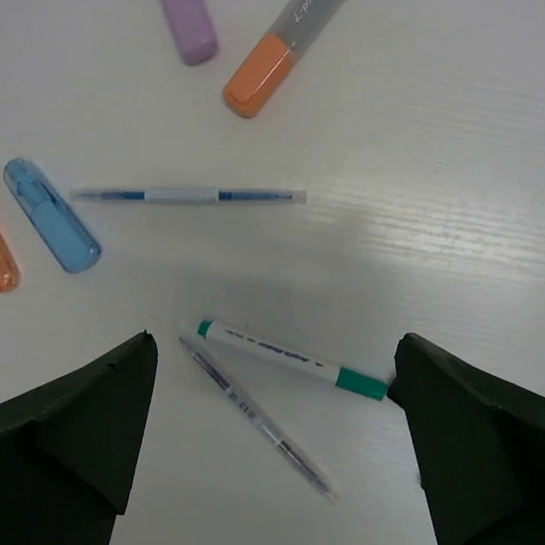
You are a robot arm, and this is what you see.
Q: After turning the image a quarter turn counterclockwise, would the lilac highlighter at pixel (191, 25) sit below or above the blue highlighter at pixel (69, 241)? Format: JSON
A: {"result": "above"}
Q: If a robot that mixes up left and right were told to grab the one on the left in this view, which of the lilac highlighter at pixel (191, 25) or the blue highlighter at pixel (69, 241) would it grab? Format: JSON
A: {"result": "the lilac highlighter"}
